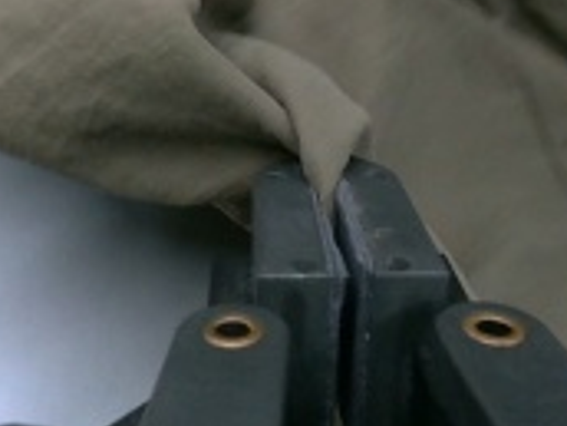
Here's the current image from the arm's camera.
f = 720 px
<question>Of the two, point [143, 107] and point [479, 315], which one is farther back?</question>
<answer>point [143, 107]</answer>
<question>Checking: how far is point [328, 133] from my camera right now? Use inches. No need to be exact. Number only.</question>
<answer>5</answer>
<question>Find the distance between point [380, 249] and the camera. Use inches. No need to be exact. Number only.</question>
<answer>3</answer>
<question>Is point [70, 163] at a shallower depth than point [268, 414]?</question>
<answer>Nope</answer>
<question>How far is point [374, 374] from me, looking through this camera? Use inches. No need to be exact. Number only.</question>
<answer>3</answer>
